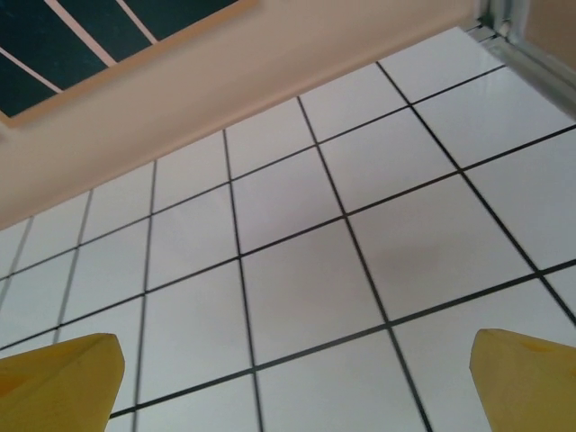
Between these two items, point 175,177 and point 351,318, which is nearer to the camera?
point 351,318

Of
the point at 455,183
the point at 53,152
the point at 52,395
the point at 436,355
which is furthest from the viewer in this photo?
the point at 53,152

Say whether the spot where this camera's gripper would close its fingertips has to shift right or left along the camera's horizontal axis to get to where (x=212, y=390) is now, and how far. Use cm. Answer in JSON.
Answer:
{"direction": "left", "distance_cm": 5.6}

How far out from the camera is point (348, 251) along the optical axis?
0.928 ft

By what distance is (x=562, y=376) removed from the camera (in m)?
0.065

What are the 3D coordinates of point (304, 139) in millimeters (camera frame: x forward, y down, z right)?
(380, -85, 18)

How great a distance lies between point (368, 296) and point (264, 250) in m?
0.102

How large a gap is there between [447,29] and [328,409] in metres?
0.437

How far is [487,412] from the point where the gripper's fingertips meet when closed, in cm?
4.9

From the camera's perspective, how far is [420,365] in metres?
0.218

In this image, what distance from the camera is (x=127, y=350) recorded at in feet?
0.994

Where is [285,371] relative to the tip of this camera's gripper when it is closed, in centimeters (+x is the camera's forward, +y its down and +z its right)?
(15.2, 7.0, -0.3)

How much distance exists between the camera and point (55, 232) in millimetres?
448

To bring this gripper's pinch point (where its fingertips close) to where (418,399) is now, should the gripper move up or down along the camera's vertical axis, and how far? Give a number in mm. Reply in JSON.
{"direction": "down", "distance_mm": 72}

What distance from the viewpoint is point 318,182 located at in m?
0.337

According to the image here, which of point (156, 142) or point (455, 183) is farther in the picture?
point (156, 142)

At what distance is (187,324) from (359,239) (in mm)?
159

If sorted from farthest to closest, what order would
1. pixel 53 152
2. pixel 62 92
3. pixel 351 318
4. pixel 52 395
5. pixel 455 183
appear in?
pixel 53 152
pixel 62 92
pixel 455 183
pixel 351 318
pixel 52 395

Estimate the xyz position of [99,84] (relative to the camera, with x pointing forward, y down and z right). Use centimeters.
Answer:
(40.7, -15.6, -21.7)

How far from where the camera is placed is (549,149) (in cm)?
27.1

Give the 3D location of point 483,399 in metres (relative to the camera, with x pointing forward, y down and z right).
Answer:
(0.088, 0.045, 0.049)

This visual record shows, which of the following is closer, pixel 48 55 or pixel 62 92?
pixel 48 55

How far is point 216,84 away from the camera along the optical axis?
43.2cm

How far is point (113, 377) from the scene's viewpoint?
9.0 cm

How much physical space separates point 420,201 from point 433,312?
9.3cm

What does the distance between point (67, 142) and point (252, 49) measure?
261mm

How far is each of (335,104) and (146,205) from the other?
0.804ft
